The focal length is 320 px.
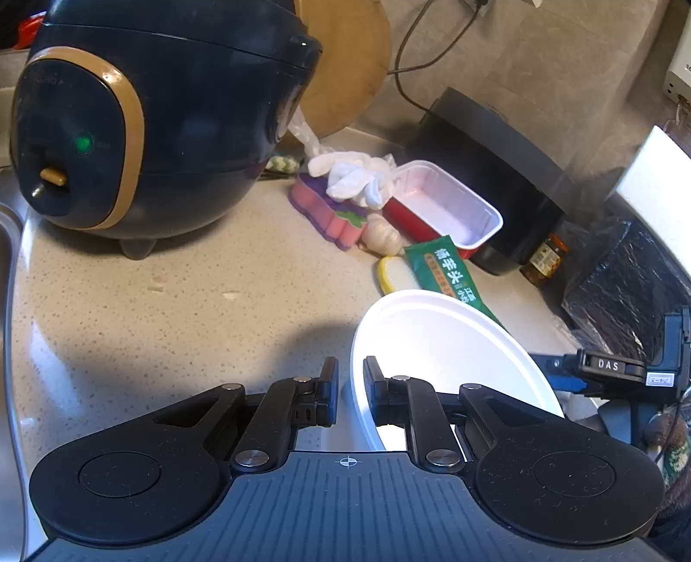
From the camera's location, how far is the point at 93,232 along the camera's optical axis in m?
0.15

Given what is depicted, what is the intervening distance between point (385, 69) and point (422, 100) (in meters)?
0.30

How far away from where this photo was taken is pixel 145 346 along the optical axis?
162mm

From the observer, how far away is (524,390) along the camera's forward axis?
18.6 cm

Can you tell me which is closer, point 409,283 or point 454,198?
point 409,283

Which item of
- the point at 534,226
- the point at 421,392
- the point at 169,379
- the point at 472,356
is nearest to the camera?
the point at 421,392

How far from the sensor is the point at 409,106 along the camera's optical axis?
2.133 ft

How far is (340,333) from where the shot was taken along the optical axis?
0.25 meters

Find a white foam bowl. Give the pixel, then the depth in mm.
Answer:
(441, 350), 208 mm

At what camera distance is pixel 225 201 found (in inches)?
8.25

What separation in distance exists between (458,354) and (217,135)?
0.20 m

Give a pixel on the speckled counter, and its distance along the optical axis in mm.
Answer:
[172,310], 190 mm

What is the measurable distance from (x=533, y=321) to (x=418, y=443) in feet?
1.69

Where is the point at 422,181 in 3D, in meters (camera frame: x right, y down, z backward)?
(0.127, -0.165, -0.510)

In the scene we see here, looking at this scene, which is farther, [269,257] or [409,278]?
[409,278]

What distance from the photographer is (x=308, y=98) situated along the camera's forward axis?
36.9 cm

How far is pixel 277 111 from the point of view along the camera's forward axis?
0.595ft

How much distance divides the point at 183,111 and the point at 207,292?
12.8cm

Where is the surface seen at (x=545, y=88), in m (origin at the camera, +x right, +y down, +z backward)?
(0.517, -0.501, -0.609)
